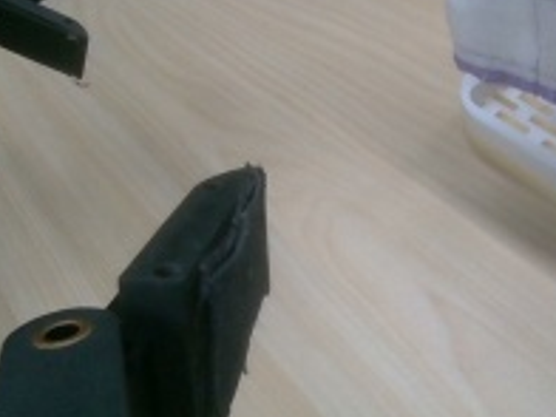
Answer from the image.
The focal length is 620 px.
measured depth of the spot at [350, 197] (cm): 32.0
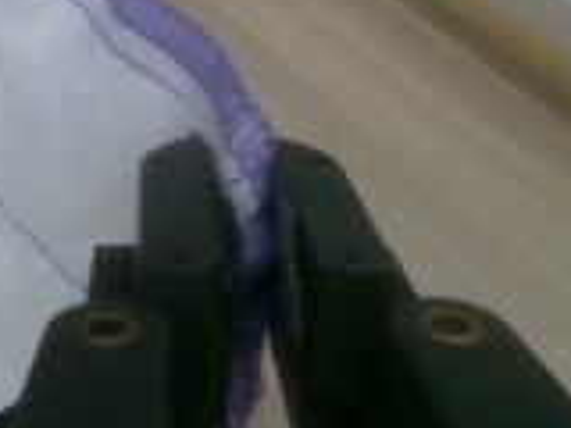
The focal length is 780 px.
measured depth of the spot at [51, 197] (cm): 11.7
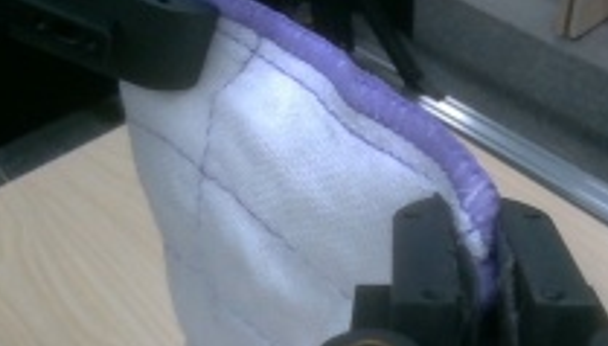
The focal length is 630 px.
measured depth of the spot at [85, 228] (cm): 54.6
